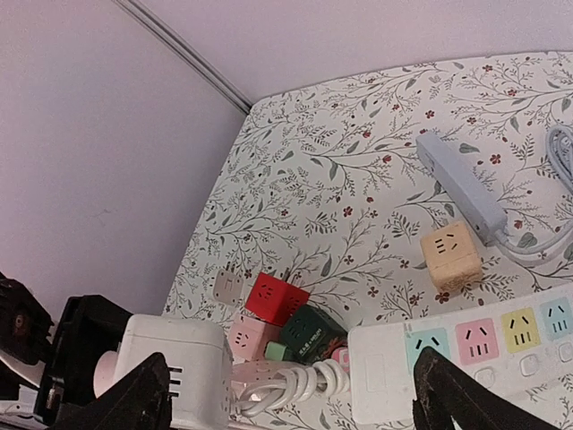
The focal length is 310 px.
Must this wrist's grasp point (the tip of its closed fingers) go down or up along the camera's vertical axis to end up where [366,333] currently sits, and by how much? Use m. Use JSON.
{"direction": "down", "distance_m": 0.040}

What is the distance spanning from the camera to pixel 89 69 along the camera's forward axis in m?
0.53

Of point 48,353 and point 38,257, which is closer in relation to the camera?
point 48,353

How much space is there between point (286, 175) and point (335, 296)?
0.27 metres

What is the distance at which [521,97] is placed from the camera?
348mm

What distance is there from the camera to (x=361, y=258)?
16.34 inches

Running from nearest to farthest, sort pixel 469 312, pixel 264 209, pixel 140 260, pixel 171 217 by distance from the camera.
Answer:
pixel 469 312, pixel 264 209, pixel 140 260, pixel 171 217

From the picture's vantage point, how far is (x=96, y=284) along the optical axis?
1.889 feet

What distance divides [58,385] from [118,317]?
68 millimetres

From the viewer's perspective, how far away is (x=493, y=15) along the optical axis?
344 millimetres

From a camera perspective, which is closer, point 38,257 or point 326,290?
point 326,290

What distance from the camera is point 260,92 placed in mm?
785

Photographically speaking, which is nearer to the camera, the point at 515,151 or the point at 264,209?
the point at 515,151

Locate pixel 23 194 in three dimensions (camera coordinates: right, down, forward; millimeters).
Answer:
(-527, -37, 451)

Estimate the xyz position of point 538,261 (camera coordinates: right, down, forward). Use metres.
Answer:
(0.285, 0.054, 0.263)

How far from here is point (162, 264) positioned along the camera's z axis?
701mm

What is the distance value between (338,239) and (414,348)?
0.26 meters

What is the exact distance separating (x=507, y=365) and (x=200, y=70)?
0.84 metres

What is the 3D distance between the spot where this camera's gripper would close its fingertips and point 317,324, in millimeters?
266

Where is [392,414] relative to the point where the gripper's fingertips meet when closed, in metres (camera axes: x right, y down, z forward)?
(0.073, 0.089, 0.083)

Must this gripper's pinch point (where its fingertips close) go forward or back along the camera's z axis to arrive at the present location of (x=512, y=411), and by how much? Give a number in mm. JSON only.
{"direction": "back", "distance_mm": 45}

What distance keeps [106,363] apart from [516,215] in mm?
424

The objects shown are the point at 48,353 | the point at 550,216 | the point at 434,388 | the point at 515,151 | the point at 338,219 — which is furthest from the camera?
the point at 338,219

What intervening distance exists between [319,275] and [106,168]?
0.50 m

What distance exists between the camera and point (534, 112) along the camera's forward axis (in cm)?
32.7

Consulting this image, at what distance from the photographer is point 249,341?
15.25 inches

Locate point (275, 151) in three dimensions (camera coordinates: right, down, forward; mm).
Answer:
(-27, -133, 650)
